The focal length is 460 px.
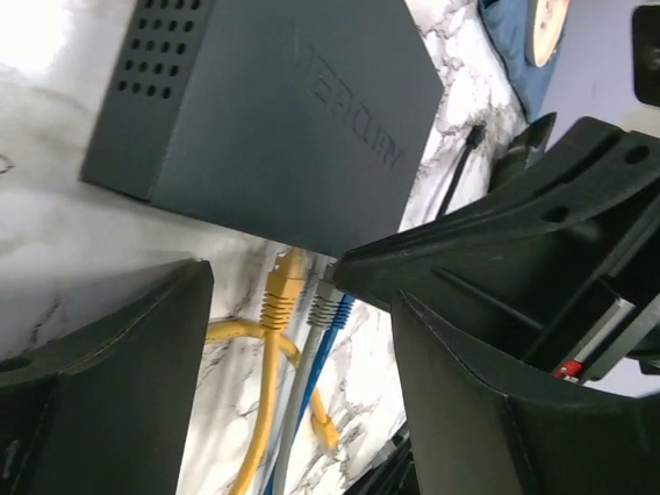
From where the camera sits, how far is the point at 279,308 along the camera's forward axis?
0.556ft

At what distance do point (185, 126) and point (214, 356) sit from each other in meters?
0.10

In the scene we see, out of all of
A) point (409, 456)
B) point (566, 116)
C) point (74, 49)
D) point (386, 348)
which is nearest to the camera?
point (74, 49)

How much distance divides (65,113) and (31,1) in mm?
22

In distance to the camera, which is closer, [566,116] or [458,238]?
[458,238]

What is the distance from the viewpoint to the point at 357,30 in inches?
5.67

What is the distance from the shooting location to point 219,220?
0.11 m

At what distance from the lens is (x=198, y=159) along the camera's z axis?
0.10 m

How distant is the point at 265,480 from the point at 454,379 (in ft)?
0.65

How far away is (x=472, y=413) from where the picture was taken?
0.235ft

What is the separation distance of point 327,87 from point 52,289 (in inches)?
3.70

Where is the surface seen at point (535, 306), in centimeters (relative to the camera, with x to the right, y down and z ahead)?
(8.0, 2.3, 17.9)

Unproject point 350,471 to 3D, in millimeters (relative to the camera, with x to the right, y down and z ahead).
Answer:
(17, 187, 380)

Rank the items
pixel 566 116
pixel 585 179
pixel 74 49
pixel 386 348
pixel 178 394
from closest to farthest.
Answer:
pixel 74 49, pixel 178 394, pixel 585 179, pixel 386 348, pixel 566 116

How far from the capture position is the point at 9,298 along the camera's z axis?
0.323ft

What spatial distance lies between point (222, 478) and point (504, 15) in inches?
14.13

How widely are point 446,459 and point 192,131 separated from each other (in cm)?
8.5

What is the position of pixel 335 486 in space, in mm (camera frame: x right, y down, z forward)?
(4, 187, 356)

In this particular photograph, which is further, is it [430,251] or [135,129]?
[430,251]

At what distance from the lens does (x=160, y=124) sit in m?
0.10

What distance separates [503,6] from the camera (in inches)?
13.02

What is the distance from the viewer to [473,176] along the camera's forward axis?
0.46 meters

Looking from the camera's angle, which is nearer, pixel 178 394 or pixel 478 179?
pixel 178 394
